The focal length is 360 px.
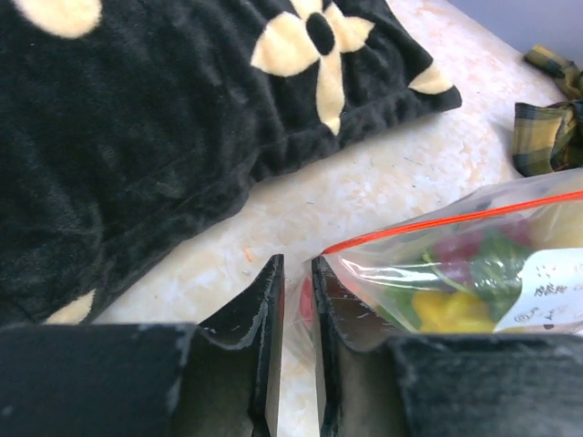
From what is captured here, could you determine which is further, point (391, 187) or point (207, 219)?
point (391, 187)

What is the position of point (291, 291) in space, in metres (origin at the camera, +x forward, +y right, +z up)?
(0.338, -0.004, -0.069)

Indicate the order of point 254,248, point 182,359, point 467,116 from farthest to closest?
point 467,116 → point 254,248 → point 182,359

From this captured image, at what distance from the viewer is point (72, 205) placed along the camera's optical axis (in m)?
0.198

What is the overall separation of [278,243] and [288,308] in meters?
0.066

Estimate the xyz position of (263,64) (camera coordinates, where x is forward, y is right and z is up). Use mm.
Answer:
(265, -24, 116)

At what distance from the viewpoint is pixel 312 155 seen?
1.129 feet

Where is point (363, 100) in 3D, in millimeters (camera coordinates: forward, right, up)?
(365, 69, 122)

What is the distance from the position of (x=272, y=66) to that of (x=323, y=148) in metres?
0.101

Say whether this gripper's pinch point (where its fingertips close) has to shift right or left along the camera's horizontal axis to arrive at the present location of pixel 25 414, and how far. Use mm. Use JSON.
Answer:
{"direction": "left", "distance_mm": 24}

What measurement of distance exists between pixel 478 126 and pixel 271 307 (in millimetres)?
513

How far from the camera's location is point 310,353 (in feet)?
1.026

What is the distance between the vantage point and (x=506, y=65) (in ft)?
1.946

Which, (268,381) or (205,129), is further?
(205,129)

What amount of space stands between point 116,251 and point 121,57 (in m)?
0.126

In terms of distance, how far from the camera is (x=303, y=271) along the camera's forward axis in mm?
347

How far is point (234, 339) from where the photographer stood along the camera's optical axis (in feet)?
0.227

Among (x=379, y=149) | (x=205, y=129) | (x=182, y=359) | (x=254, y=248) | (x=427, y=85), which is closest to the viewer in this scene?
(x=182, y=359)

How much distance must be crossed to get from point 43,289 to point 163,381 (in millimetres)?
218

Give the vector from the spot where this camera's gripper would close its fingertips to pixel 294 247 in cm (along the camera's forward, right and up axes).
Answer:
(21.1, -0.2, -0.9)

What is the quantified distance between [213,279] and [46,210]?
0.538 ft

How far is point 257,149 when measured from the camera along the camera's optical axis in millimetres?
306

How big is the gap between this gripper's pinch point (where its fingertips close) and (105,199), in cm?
13.7

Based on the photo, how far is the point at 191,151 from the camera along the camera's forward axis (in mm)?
248

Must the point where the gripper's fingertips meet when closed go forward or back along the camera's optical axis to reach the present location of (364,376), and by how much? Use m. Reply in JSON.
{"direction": "back", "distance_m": 0.102}

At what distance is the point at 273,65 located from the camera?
271mm

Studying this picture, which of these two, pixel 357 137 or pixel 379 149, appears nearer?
pixel 357 137
